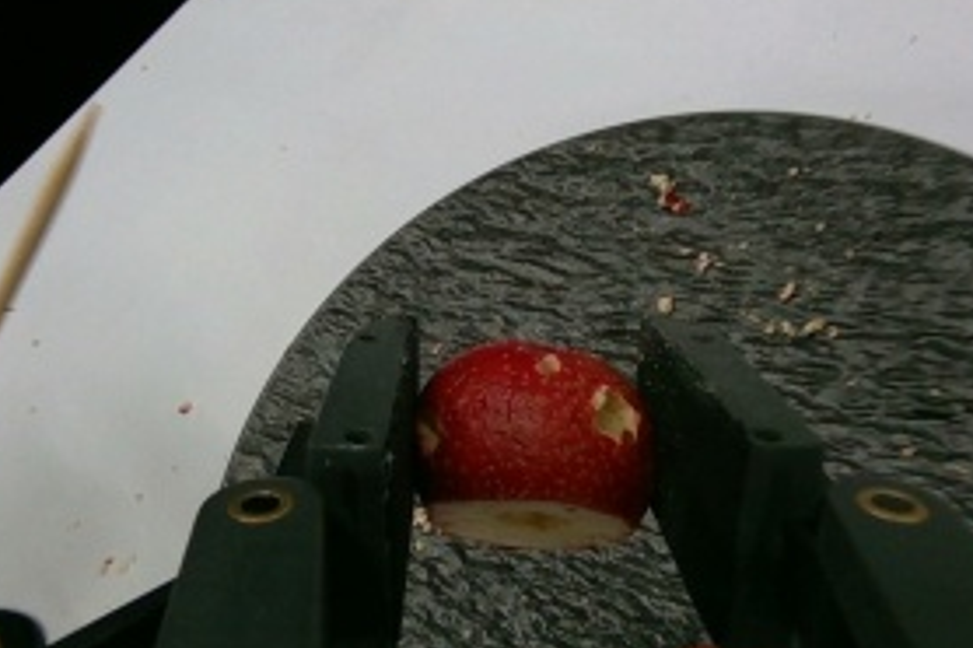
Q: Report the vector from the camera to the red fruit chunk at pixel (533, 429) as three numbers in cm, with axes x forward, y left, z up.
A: (8.5, -0.8, -1.3)
